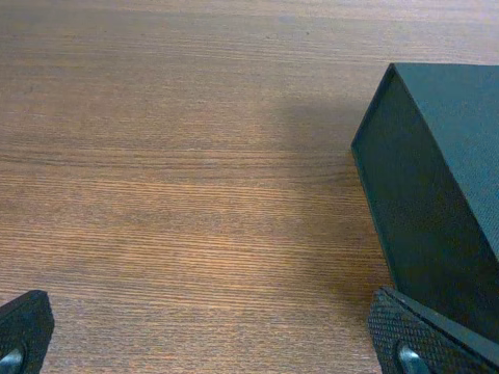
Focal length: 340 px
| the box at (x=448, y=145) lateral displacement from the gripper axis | right 12.7 centimetres |
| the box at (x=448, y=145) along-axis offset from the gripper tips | 10.1 centimetres |
